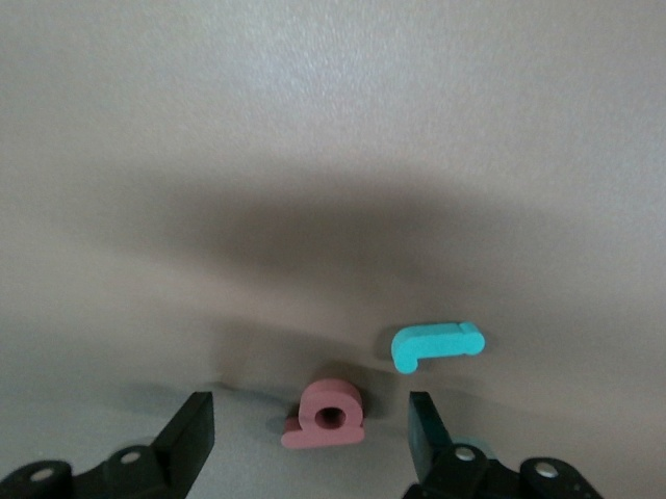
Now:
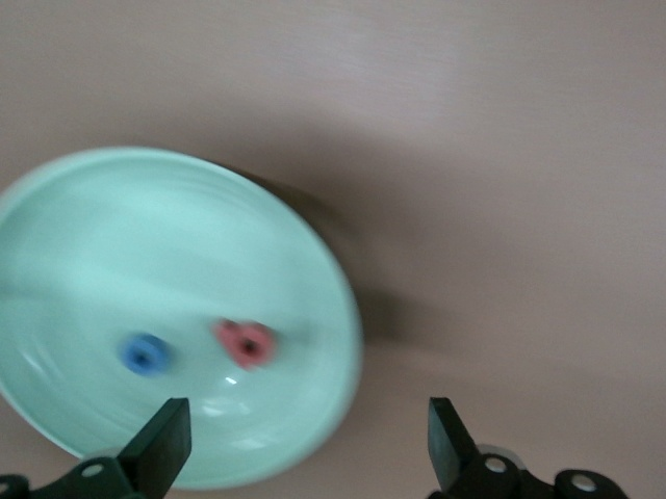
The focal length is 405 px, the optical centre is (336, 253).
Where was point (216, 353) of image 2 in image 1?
out of view
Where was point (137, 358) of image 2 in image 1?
out of view
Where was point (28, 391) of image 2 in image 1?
out of view
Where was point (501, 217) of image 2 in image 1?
out of view
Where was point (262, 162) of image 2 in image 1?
out of view
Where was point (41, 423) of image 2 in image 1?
out of view
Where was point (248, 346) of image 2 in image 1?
out of view
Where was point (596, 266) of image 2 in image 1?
out of view
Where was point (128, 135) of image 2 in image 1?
out of view
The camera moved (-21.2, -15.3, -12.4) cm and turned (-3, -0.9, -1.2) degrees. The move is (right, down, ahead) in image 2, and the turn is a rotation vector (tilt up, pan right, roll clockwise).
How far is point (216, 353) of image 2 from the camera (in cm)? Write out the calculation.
Same point in image 1: out of view, so can't triangulate
Estimated depth ≈ 23.3 cm
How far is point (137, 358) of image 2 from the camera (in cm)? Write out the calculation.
Same point in image 1: out of view, so can't triangulate
Estimated depth ≈ 23.4 cm
